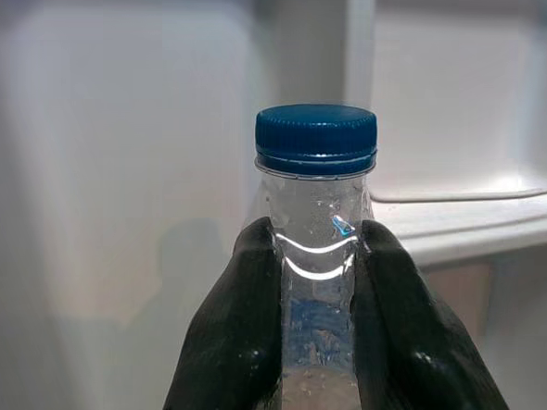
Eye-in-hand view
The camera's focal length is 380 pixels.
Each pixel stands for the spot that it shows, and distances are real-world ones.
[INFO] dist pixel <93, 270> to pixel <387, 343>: 6.3 inches
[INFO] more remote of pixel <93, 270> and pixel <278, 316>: Pixel <93, 270>
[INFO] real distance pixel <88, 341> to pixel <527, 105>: 11.4 inches
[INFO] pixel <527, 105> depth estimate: 9.2 inches
